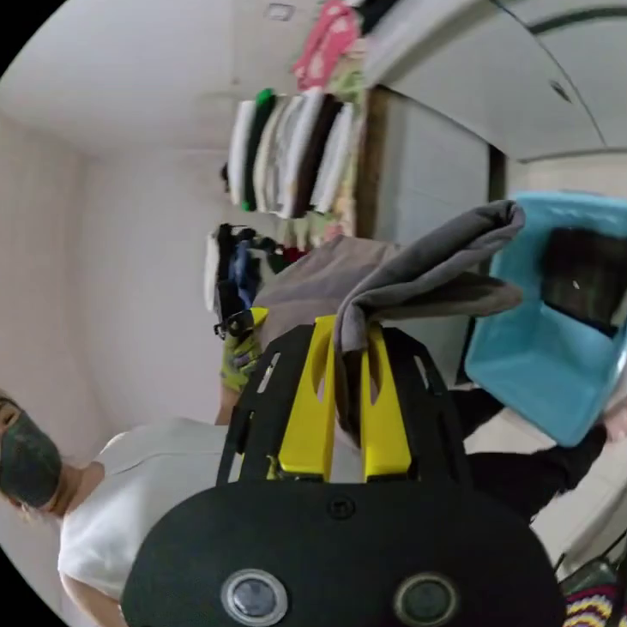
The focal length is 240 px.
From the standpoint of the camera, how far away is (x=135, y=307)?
1981 mm

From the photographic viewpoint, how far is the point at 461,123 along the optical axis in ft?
1.554

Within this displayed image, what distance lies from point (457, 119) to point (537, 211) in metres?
0.337

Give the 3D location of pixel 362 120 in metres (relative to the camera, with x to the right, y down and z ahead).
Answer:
(0.094, -0.439, 0.442)

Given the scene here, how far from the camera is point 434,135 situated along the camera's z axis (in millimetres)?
493

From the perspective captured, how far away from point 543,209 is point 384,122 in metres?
0.445

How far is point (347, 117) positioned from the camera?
0.445m

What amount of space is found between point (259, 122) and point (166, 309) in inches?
82.35

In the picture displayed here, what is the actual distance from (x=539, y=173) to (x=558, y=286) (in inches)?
16.93

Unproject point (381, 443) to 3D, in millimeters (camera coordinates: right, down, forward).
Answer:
(19, 37, 62)

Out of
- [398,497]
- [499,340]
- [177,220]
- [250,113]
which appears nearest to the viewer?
[398,497]

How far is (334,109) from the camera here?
438mm

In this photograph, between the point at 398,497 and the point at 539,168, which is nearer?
the point at 398,497

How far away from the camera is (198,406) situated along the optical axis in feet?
8.006

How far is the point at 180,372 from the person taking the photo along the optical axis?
2276mm

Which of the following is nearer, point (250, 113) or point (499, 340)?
point (250, 113)

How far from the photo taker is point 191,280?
80.86 inches

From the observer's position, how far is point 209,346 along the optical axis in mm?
2273

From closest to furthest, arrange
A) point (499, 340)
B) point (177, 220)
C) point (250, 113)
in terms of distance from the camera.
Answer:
point (250, 113)
point (499, 340)
point (177, 220)

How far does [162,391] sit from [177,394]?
17.6 cm

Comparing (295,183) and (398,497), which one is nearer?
(398,497)

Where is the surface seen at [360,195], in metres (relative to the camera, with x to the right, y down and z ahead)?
(0.096, -0.258, 0.484)

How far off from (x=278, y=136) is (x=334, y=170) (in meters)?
0.146
